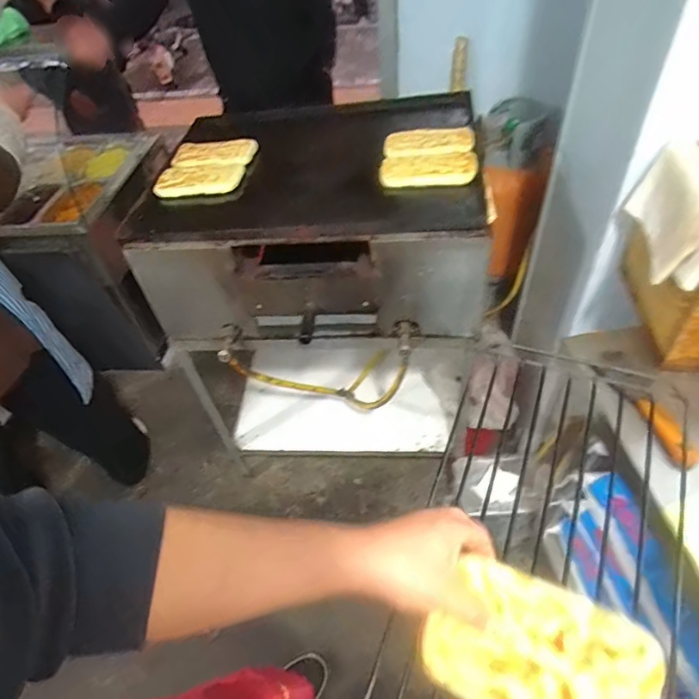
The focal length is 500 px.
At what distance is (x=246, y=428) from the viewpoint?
4.950 ft

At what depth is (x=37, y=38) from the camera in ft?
4.458

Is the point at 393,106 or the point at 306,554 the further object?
the point at 393,106

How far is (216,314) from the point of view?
40.70 inches

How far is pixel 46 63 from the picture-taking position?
148.0 cm

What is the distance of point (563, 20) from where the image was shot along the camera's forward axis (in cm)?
182.1

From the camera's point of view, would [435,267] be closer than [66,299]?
Yes

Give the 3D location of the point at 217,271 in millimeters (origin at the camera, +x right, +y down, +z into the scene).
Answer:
(-249, -147, 947)

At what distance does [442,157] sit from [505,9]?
1.286 meters

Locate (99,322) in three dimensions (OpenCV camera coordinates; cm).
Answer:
(-90.8, -9.8, 182.5)

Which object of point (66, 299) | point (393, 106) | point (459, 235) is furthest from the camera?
point (66, 299)

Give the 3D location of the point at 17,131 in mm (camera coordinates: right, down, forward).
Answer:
(-663, -436, 1004)

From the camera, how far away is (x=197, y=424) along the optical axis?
171.8 cm

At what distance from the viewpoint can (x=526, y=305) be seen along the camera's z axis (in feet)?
5.225

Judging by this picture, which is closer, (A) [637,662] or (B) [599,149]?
(A) [637,662]

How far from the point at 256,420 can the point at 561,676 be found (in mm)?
1235

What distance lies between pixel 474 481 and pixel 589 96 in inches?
62.60

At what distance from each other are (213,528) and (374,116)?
103.4 centimetres

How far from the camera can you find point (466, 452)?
1.306 meters

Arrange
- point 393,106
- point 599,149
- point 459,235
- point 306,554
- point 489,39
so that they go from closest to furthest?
point 306,554 → point 459,235 → point 393,106 → point 489,39 → point 599,149

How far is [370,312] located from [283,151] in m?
0.432

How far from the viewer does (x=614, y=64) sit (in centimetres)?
192.5

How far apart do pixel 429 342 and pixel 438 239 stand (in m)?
0.264
